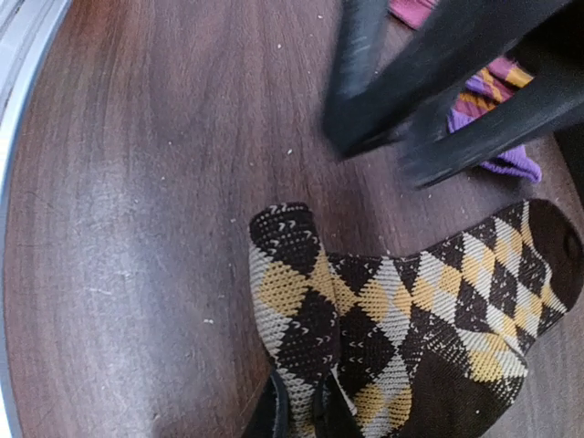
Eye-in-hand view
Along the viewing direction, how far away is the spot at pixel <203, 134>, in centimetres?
~12.3 cm
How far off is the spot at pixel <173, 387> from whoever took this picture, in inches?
~3.5 in
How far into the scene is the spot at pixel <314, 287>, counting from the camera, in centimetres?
~8.5 cm
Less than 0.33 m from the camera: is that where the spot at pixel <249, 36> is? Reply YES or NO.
YES
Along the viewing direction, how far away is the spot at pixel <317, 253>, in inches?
~3.5 in
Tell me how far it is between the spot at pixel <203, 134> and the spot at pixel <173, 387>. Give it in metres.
~0.099 m
